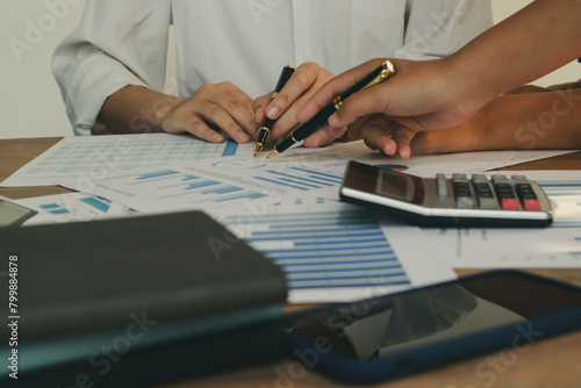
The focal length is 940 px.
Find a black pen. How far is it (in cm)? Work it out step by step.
Position in the image: (335, 107)
Opposite edges: (269, 157), (393, 64)
Size in pixels = sqrt((393 - 269)^2 + (157 - 64)^2) = 155 px
Physical size ≈ 12.5 cm
Distance = focal length * physical size / size in pixels = 940 * 12.5 / 155 = 75.8 cm
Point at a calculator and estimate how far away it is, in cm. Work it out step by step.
Position in the image: (449, 198)
Opposite edges: (342, 186), (551, 209)
Size in pixels = sqrt((551 - 342)^2 + (209 - 186)^2) = 210 px
Physical size ≈ 12.9 cm
Distance = focal length * physical size / size in pixels = 940 * 12.9 / 210 = 57.7 cm
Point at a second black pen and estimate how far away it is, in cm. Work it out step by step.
Position in the image: (266, 120)
Opposite edges: (255, 155), (287, 65)
Size in pixels = sqrt((287 - 255)^2 + (155 - 65)^2) = 96 px
Physical size ≈ 8.2 cm
Distance = focal length * physical size / size in pixels = 940 * 8.2 / 96 = 80.3 cm
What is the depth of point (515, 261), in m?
0.519
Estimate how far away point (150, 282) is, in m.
0.435
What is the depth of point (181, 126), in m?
0.873
